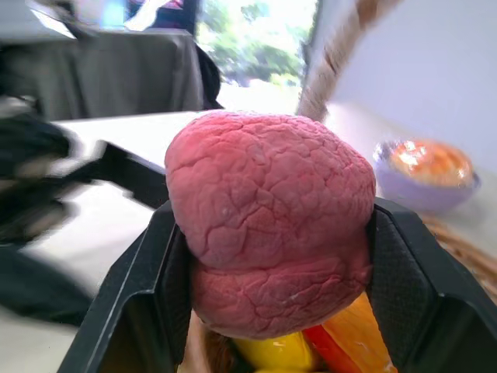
The pink peach sits 6.8 centimeters from the camera.
The true width of the pink peach is 4.8 centimeters.
